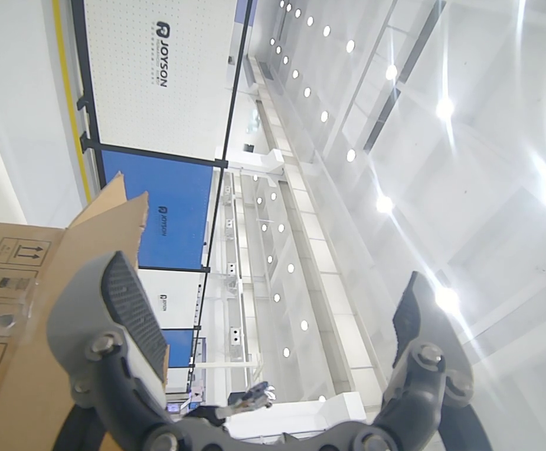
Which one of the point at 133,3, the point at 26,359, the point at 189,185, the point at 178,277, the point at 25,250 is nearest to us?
the point at 26,359

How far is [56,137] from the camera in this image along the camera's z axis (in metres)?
1.859

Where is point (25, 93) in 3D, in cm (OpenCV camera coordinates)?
(-130.2, -69.6, 147.4)

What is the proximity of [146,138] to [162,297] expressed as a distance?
2.150m

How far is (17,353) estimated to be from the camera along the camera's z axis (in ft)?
0.641

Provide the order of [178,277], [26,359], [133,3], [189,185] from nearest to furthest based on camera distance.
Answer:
1. [26,359]
2. [133,3]
3. [189,185]
4. [178,277]

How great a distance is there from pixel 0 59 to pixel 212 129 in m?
1.368

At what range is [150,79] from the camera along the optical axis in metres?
2.109

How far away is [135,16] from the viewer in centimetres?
187.0

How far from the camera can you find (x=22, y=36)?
1.399 m

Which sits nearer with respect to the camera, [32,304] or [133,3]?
[32,304]

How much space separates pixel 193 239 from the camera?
10.190 ft

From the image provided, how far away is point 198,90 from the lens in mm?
2202

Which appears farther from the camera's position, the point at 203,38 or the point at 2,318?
the point at 203,38

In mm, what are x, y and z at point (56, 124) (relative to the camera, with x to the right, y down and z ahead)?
(-1415, -665, 1854)

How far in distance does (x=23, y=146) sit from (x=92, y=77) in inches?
32.57

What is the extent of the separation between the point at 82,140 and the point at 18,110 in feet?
2.808

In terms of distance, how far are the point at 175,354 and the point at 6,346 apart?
5255 mm

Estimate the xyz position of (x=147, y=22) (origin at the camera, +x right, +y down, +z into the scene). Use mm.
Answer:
(-815, -1311, 1902)

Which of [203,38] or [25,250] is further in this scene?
[203,38]

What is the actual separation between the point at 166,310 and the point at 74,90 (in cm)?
281.7

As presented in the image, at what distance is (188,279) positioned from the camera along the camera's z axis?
3495mm

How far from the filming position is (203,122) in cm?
234.9
